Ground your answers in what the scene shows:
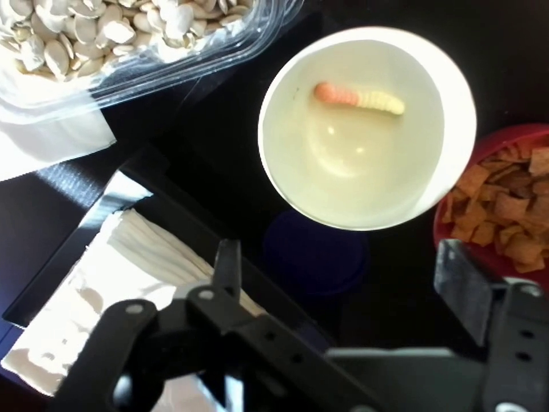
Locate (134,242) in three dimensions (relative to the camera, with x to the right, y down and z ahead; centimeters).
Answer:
(-9.7, 2.5, 28.7)

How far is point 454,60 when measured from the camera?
263mm

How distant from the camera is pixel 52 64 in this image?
0.794ft

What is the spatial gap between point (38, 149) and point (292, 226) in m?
0.21

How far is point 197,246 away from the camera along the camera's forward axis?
1.039 feet

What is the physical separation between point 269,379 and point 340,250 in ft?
0.86

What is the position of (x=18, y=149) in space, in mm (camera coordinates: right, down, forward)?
(-205, -45, 331)

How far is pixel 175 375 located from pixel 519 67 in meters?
0.26

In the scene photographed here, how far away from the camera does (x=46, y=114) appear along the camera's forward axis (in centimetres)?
23.5

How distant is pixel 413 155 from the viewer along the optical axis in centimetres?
26.1

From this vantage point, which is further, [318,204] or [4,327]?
[4,327]

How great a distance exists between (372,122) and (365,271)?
132 mm

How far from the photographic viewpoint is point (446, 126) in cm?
23.5

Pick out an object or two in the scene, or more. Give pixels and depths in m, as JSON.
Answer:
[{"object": "orange-and-yellowish gummy worm", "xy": [359, 99], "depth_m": 0.260}]

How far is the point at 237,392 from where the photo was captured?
0.329 ft

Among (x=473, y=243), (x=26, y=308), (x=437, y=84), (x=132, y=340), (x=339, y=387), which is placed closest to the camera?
(x=339, y=387)

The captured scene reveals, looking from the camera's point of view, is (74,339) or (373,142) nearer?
(373,142)

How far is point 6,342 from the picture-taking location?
0.47 metres
